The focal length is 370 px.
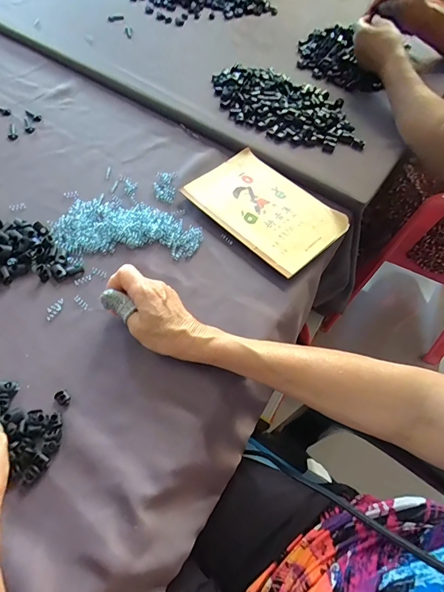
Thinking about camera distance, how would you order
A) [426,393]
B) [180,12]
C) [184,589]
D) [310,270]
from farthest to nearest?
[180,12] > [310,270] > [184,589] > [426,393]

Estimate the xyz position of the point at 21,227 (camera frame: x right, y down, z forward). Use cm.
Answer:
(-26.4, -9.0, 48.1)

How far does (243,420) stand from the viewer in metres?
0.427

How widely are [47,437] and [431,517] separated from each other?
0.373 meters

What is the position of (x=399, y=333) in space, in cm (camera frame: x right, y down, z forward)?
(62.6, 13.3, 129.5)

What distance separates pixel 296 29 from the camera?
0.969 m

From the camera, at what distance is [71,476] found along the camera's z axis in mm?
334

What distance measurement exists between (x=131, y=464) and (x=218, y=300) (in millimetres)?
204

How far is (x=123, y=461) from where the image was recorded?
344 mm

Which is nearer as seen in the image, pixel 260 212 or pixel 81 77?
pixel 260 212

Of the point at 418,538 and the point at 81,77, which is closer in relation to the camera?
the point at 418,538

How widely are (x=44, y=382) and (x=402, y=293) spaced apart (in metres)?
1.119

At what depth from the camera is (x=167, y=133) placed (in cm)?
62.5

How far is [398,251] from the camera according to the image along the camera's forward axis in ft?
2.525

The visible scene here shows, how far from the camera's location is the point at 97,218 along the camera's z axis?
0.499 m

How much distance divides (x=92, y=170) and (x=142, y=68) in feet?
0.935

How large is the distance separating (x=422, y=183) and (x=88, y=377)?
0.713 metres

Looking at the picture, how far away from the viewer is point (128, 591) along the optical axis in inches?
11.99

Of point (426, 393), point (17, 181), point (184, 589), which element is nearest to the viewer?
point (426, 393)

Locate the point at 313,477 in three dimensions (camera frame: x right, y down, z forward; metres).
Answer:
(0.129, 0.256, 0.517)

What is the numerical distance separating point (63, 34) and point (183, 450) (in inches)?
34.48

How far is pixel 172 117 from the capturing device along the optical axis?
652 mm

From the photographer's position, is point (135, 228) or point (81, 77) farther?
point (81, 77)
